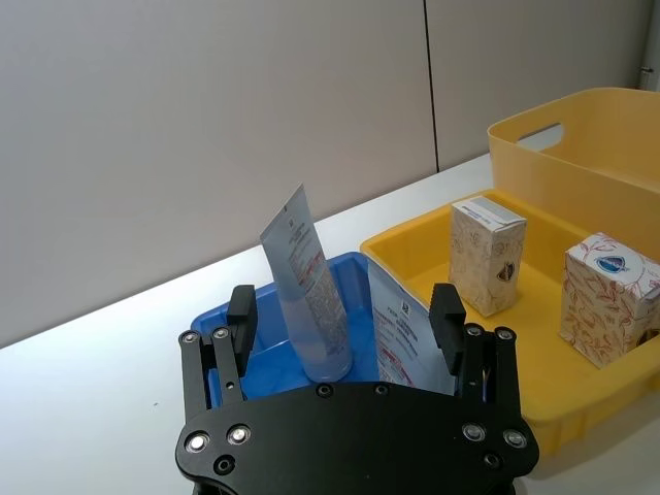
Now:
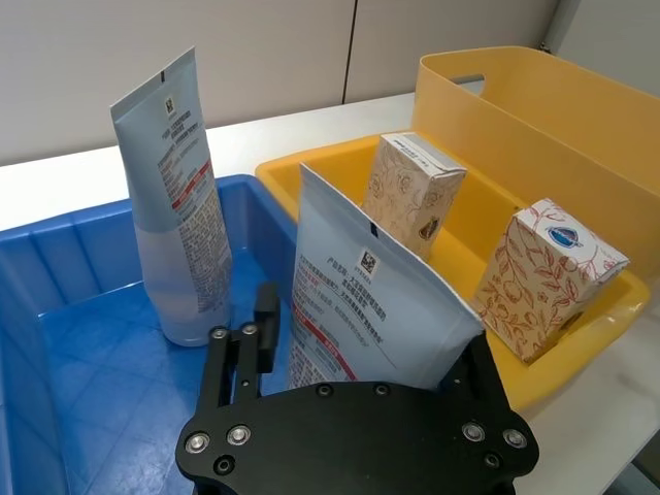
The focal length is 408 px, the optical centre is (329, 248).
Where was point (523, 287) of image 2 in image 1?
[593, 312]
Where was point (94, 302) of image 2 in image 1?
[260, 356]
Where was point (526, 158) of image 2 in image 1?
[592, 196]
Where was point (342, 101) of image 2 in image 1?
[438, 170]
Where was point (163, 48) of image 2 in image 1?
[289, 169]
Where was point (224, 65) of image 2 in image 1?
[333, 168]
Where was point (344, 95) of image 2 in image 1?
[438, 164]
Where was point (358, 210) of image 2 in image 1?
[389, 274]
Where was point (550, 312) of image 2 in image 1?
[620, 332]
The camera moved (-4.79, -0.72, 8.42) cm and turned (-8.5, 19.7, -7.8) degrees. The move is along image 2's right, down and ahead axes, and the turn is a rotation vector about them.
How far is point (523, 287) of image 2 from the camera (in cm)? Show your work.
Match in image 1: (593, 312)
Lens distortion: small
Corrected for the turn = (593, 312) rotated by (8.5, -19.7, 7.8) degrees = (417, 267)
Parallax in x = 417 - 523 = -106 px
Pixels from centre = 417 - 329 = 88 px
Depth = (focal length * move right - pixels from centre * move ahead) / parallax = (408 * (-4.79) - 88 * 8.42) / (-106) = (-1954.32 - 740.96) / (-106) = -2695.28 / (-106) = 25.4 cm
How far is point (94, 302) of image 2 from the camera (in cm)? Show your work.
Match in image 1: (260, 356)
Lens distortion: small
Corrected for the turn = (260, 356) rotated by (8.5, -19.7, 7.8) degrees = (93, 281)
Parallax in y = 281 - 302 = -21 px
Pixels from centre = 281 - 248 = 33 px
Depth = (focal length * move down - pixels from centre * move ahead) / parallax = (408 * (-0.72) - 33 * 8.42) / (-21) = (-293.76 - 277.86) / (-21) = -571.62 / (-21) = 27.2 cm
